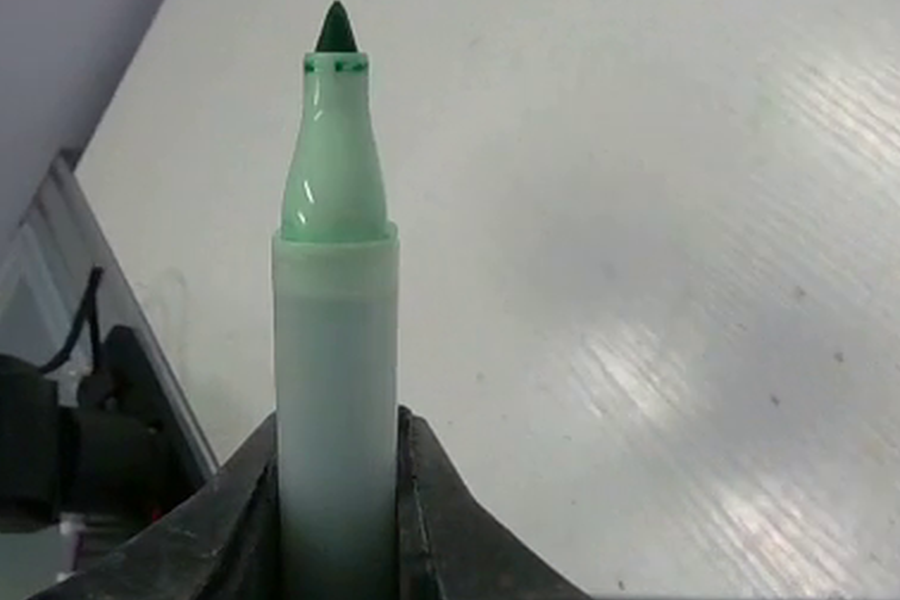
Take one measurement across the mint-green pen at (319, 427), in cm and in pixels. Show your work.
Actual span ≈ 1.4 cm
Opposite edges: (277, 427), (396, 427)
Span in pixels = 396 - 277 = 119 px
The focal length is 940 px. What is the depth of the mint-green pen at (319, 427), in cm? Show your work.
Depth = focal length * actual span / span in pixels = 940 * 1.4 / 119 = 11.1 cm
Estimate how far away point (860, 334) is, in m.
0.311
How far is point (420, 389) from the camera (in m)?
0.445
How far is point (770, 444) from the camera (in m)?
0.327
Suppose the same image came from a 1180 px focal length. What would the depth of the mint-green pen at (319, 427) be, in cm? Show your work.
Depth = focal length * actual span / span in pixels = 1180 * 1.4 / 119 = 13.9 cm
